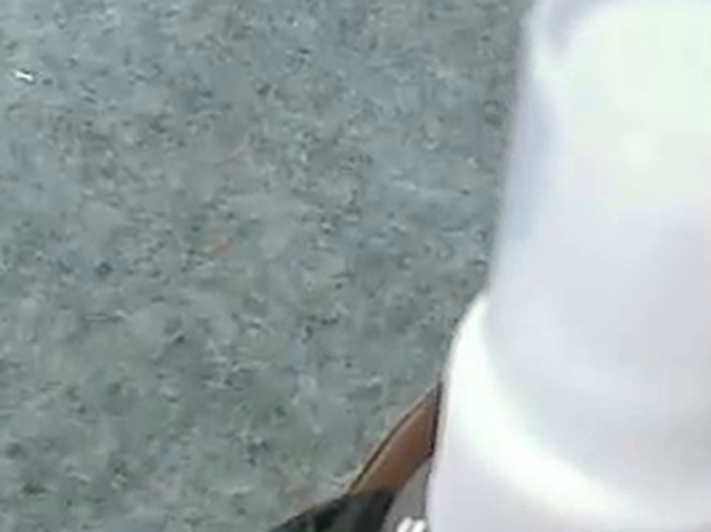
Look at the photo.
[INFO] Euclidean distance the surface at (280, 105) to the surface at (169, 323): 8 centimetres
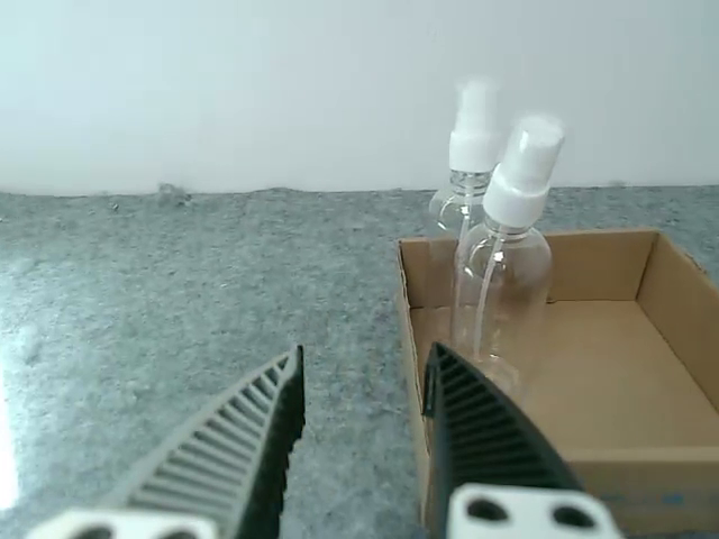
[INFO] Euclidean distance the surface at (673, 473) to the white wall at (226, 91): 41 centimetres
